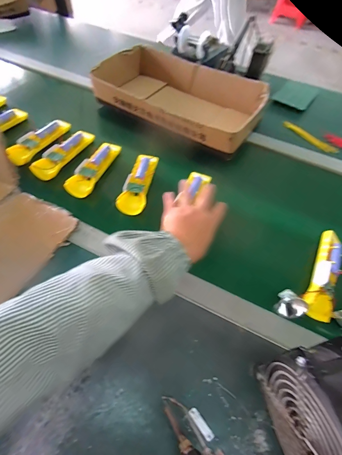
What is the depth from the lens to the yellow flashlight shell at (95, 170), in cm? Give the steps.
Edges: (114, 144), (71, 195)
Real span across the view ≈ 14.2 cm
Span in pixels = √((114 - 71)² + (195 - 144)²) = 67 px
Focal length ≈ 270 px
Depth = focal length × real span / span in pixels = 270 × 14.2 / 67 = 57.2 cm
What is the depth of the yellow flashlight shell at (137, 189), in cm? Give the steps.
Edges: (154, 156), (124, 214)
Real span across the view ≈ 13.5 cm
Span in pixels = √((154 - 124)² + (214 - 156)²) = 65 px
Depth = focal length × real span / span in pixels = 270 × 13.5 / 65 = 56.1 cm
